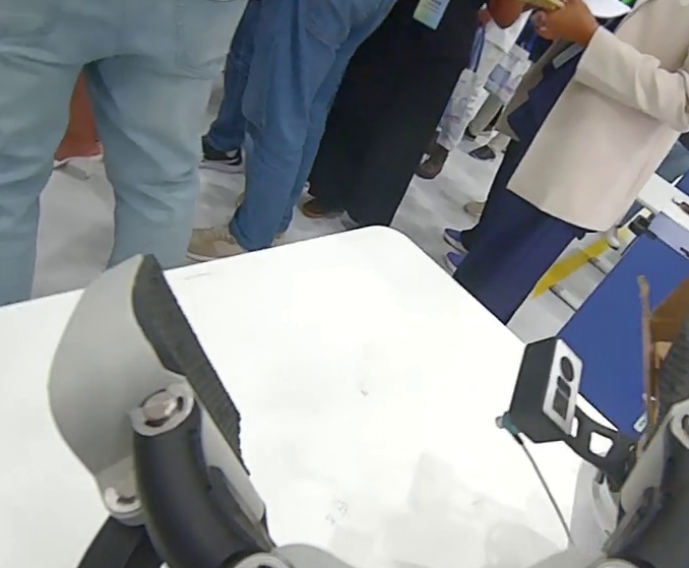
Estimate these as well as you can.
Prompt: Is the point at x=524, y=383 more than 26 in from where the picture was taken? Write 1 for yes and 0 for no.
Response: 0

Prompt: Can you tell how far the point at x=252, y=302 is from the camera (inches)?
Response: 23 in from the camera.

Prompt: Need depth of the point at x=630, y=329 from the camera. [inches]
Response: It's 42 in away.

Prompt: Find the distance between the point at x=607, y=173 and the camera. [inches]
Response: Approximately 36 in.

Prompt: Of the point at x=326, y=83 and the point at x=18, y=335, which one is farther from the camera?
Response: The point at x=326, y=83 lies farther out.

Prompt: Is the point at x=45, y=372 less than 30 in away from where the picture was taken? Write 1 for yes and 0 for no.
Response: 1

